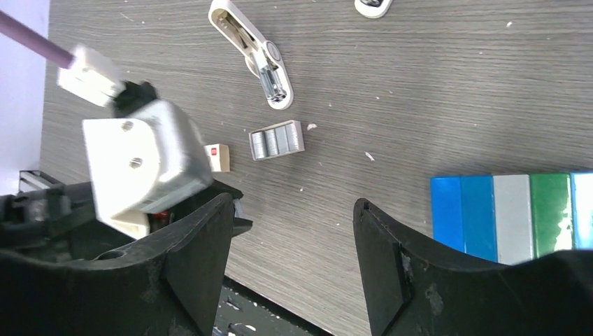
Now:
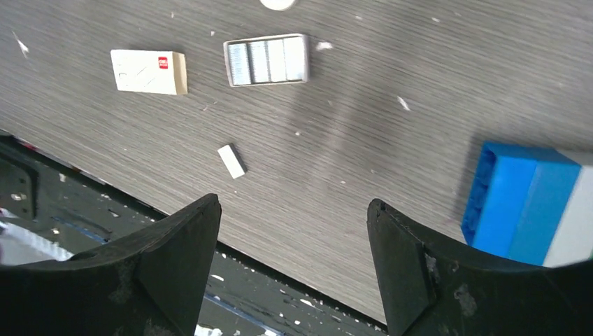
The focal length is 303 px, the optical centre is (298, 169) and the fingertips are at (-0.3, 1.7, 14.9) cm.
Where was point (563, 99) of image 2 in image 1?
[482, 134]
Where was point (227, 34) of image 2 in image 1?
[253, 129]
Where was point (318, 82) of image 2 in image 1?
[310, 150]
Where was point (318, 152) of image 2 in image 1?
[317, 202]
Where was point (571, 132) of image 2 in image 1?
[499, 158]
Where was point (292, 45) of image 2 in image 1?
[290, 128]
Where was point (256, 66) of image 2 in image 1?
[270, 145]
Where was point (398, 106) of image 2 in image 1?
[366, 158]
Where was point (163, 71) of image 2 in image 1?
[214, 157]
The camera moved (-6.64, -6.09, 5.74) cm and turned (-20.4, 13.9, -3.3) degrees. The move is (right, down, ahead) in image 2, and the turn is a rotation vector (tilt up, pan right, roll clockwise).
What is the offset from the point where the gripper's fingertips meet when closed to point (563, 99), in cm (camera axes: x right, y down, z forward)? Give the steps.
In image 1: (482, 134)
Lens distortion: small
Without the rotation = (482, 134) rotated by (20.4, -13.9, 3.3) degrees = (410, 35)
Parallax in x = 410 - 563 = -153 px
Pixels from centre = 410 - 298 = 112 px
Depth = (focal length * move right - pixels from centre * move ahead) / parallax = (303 * (-6.64) - 112 * 5.74) / (-153) = (-2011.92 - 642.88) / (-153) = -2654.8 / (-153) = 17.4 cm
Right of the camera ~ 15.4 cm
Down from the camera ~ -4.0 cm
Offset = (right, down, depth) - fingertips = (15.4, -4.0, 17.4) - (-0.3, 1.7, 14.9) = (15.7, -5.7, 2.5) cm
Between the fingers? no
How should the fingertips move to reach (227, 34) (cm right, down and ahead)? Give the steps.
In image 1: (253, 129)
Lens distortion: small
Without the rotation = (253, 129) rotated by (20.4, -13.9, 3.3) degrees = (168, -6)
Parallax in x = 168 - 227 = -59 px
Pixels from centre = 168 - 298 = -130 px
Depth = (focal length * move right - pixels from centre * move ahead) / parallax = (303 * (-6.64) - (-130) * 5.74) / (-59) = (-2011.92 - (-746.2)) / (-59) = -1265.72 / (-59) = 21.5 cm
Right of the camera = (x - centre x) * depth / focal length = (227 - 298) * 21.5 / 303 = -5.0 cm
Down from the camera = (y - centre y) * depth / focal length = (34 - 169) * 21.5 / 303 = -9.6 cm
Offset = (right, down, depth) - fingertips = (-5.0, -9.6, 21.5) - (-0.3, 1.7, 14.9) = (-4.7, -11.3, 6.6) cm
Between the fingers? no
